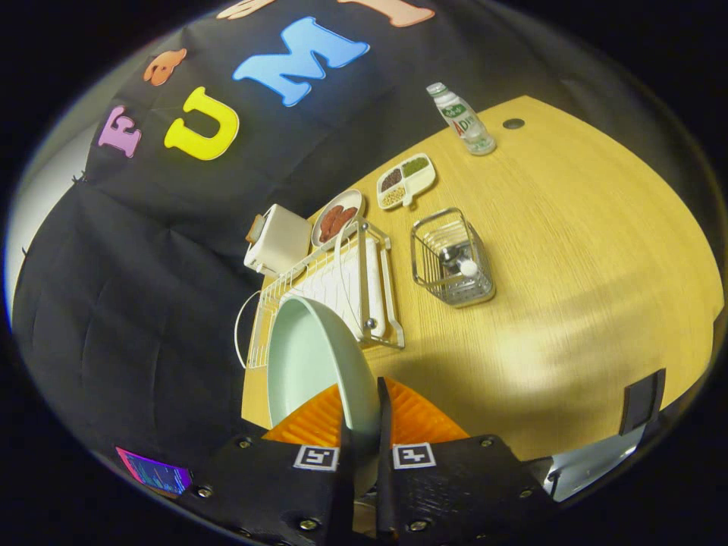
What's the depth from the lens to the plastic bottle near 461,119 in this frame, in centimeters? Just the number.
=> 33
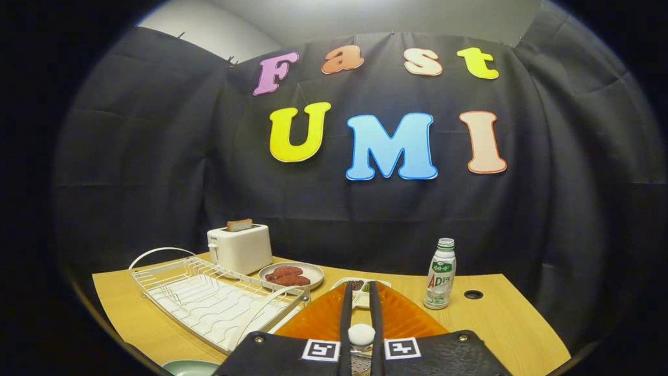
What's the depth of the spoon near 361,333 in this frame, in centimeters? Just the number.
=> 7
